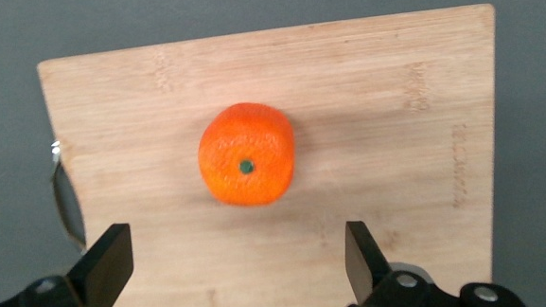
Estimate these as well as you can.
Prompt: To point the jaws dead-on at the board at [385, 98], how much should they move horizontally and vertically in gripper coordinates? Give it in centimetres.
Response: It's 10.0cm right and 6.0cm up.

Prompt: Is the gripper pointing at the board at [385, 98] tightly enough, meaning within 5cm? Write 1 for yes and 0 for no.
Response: 0

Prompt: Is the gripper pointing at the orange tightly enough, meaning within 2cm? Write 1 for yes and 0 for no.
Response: 0

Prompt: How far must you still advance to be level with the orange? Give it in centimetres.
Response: Roughly 6.3cm.

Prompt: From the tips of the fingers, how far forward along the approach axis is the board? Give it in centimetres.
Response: The board is 10.9cm ahead.

